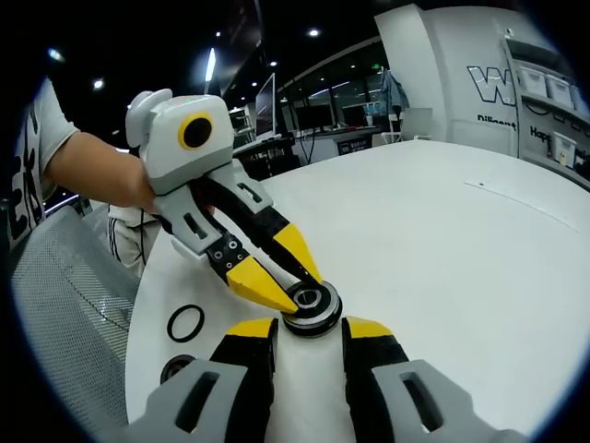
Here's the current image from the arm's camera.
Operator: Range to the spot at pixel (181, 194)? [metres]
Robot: 0.128 metres, roughly.
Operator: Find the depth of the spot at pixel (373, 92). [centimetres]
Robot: It's roughly 263.9 centimetres from the lens.
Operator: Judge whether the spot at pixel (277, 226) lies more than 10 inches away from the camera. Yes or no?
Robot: no
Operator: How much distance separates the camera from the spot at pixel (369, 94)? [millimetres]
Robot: Close to 2730 millimetres.
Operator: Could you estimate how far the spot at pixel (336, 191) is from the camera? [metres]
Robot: Its depth is about 0.350 metres.
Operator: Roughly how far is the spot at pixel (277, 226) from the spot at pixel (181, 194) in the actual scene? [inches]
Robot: I get 3.2 inches.
